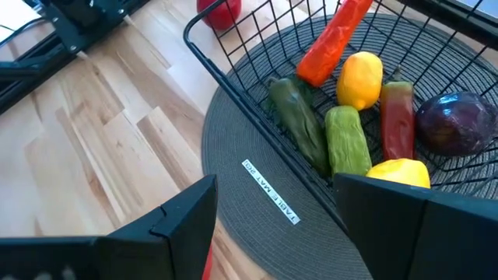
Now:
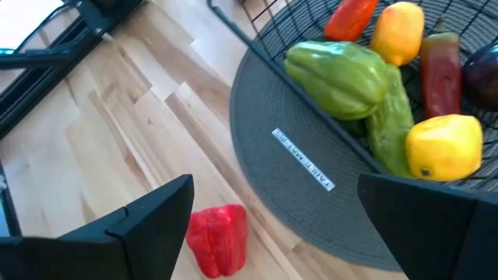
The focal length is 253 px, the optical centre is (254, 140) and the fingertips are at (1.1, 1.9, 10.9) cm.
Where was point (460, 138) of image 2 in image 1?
[411, 181]
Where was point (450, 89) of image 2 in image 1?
[404, 133]
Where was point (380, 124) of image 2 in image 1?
[341, 161]
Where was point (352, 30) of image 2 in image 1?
[322, 71]
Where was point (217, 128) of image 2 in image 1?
[188, 155]
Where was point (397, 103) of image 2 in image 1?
[356, 143]
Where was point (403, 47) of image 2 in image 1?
[365, 92]
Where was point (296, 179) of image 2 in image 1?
[263, 211]
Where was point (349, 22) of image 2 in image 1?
[319, 64]
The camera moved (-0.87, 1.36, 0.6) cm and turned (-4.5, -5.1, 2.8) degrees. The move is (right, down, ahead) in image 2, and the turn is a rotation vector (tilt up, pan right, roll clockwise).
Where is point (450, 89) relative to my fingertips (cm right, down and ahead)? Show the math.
In image 1: (404, 133)
Lens distortion: small
With the camera's turn undone = (404, 133) rotated by (4.5, 5.1, -2.8) degrees = (436, 104)
Parallax in y = 104 − 89 = 15 px
Pixels from centre = 104 − 140 = -36 px
Depth = (focal length × move down − pixels from centre × move ahead) / parallax = (253 × 1.36 − (-36) × 0.6) / 15 = (344.08 − (-21.6)) / 15 = 365.68 / 15 = 24.4 cm
Right of the camera ≈ 19.2 cm
Down from the camera ≈ -5.1 cm
From the fingertips = (right, down, depth) − fingertips = (19.2, -5.1, 24.4) − (1.1, 1.9, 10.9) = (18.1, -7.0, 13.5) cm
Would the fingertips close on that exact spot? no
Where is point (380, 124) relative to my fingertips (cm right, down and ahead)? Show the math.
In image 1: (341, 161)
Lens distortion: small, but the point shifts too little to triangulate reliably
Depth by eye ≈ 24.0 cm
Right of the camera = (x − centre x) × depth / focal length = (380 − 254) × 24.0 / 253 = 12.0 cm
Down from the camera = (y − centre y) × depth / focal length = (124 − 140) × 24.0 / 253 = -1.5 cm
From the fingertips = (right, down, depth) − fingertips = (12.0, -1.5, 24.0) − (1.1, 1.9, 10.9) = (10.9, -3.4, 13.1) cm
Would the fingertips close on that exact spot? no
